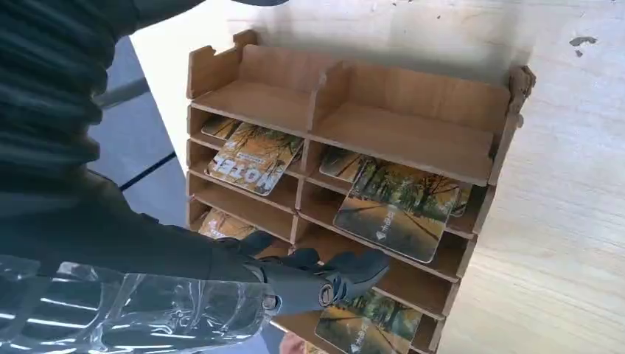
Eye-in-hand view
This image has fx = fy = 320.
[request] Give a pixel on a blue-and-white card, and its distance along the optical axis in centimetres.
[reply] I'd need a view that shows the blue-and-white card, and this one doesn't.
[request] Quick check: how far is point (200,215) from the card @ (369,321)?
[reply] 15.7 centimetres.
